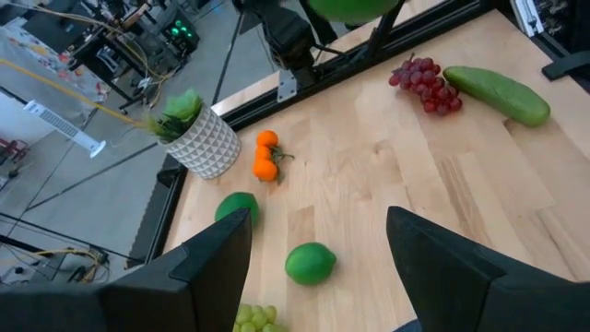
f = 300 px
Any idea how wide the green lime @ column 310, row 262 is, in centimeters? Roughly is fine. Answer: 6cm
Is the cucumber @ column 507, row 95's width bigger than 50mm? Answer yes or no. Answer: No
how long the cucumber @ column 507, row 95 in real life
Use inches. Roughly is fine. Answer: 6in
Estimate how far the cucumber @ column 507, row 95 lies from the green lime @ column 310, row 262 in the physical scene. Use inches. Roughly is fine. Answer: 13in
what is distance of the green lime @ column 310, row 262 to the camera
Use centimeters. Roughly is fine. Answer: 37cm
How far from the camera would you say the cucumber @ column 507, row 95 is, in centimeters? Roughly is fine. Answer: 37cm
